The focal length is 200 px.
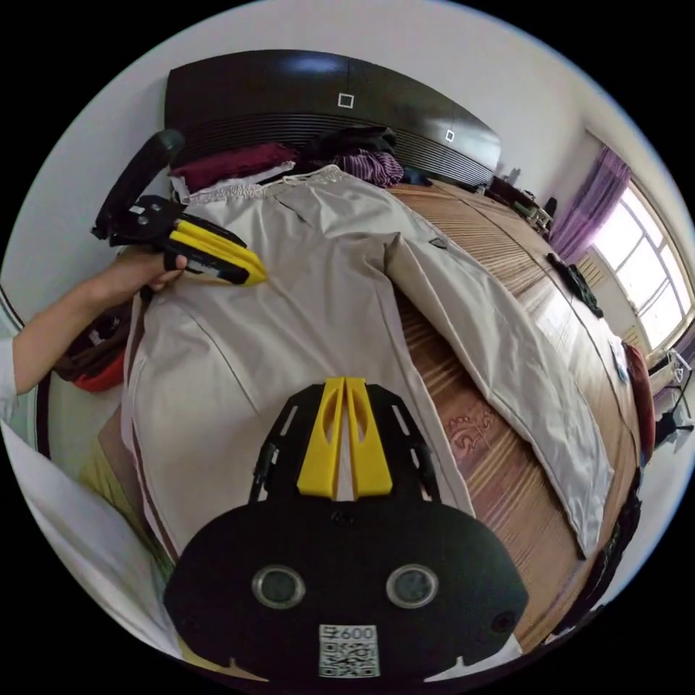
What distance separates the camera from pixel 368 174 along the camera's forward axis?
1.632ft

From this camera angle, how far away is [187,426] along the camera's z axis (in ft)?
0.46

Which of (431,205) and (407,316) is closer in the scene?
(407,316)

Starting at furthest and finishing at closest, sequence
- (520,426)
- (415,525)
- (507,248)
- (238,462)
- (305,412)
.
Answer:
(507,248) → (520,426) → (238,462) → (305,412) → (415,525)

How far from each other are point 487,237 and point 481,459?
636mm

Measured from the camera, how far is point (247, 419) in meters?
0.15

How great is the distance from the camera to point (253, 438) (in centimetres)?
14.7

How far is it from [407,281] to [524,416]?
0.23 m

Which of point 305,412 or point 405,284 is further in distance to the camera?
point 405,284

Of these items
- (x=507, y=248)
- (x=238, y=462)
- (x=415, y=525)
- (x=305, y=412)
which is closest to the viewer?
(x=415, y=525)

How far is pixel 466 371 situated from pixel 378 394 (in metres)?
0.18

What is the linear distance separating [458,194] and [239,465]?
1244 millimetres

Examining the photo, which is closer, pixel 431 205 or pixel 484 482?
pixel 484 482

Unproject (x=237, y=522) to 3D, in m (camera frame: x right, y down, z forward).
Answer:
(-0.030, 0.046, 0.040)

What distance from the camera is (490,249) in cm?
43.5

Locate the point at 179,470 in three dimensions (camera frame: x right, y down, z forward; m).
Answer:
(-0.143, 0.098, 0.121)

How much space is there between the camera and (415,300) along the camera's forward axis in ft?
0.76

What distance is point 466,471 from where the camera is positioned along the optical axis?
0.17 metres

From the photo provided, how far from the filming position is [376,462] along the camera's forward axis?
0.07 m

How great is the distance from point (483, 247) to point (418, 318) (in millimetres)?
414

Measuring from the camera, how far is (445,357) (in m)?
0.23

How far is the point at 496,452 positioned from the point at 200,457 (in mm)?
306

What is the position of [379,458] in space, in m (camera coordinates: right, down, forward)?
(0.012, 0.037, 0.067)
